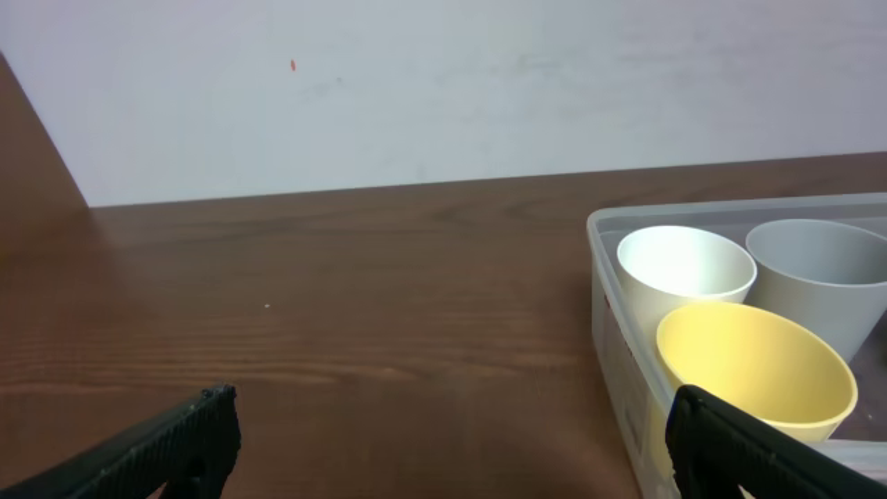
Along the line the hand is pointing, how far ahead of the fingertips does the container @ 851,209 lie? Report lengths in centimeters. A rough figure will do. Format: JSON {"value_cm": 21}
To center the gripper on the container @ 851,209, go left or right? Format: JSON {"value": "right"}
